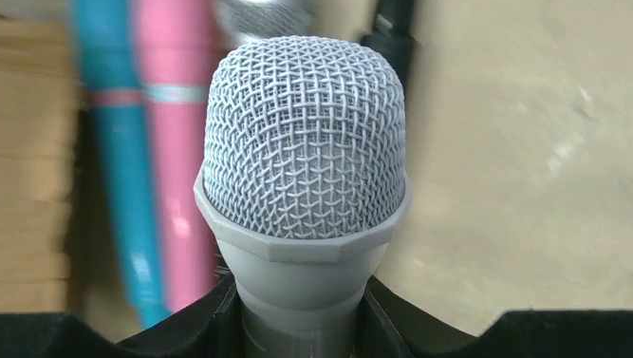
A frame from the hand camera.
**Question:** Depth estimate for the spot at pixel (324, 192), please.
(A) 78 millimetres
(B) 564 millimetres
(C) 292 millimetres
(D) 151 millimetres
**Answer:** (A)

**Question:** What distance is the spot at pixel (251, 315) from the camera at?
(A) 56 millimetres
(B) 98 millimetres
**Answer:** (B)

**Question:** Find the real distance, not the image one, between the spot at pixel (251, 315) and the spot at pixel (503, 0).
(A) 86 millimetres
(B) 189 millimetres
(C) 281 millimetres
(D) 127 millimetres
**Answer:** (B)

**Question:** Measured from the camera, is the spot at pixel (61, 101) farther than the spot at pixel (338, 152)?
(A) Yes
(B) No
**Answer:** (A)

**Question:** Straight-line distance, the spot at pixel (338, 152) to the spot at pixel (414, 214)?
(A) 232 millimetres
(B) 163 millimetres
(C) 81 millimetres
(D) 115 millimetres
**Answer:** (B)

